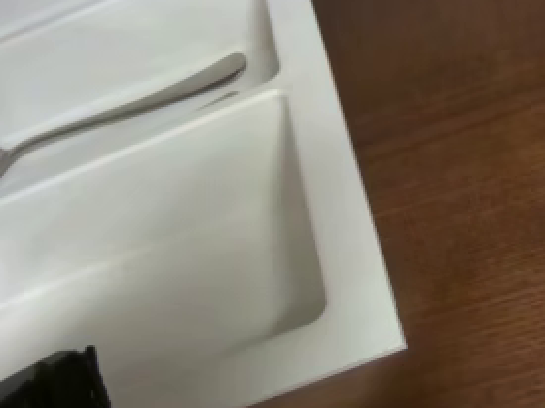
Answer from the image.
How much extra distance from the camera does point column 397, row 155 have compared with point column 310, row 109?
0.042 m
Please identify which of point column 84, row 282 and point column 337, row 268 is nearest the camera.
Point column 337, row 268
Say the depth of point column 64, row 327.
0.280 m
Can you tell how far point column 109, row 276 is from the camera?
0.284 m
